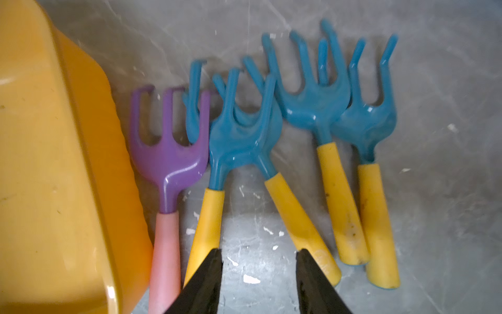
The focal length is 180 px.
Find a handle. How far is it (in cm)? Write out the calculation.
Pixel: (306, 237)
Edge pixels: (291, 238), (313, 225)
Span in pixels = √((313 − 291)² + (238 − 225)²) = 26 px
Actual span ≈ 2.2 cm
Distance = focal length × actual span / span in pixels = 180 × 2.2 / 26 = 15.2 cm
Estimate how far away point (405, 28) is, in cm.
19.4
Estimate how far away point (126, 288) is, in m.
0.110
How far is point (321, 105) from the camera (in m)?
0.171
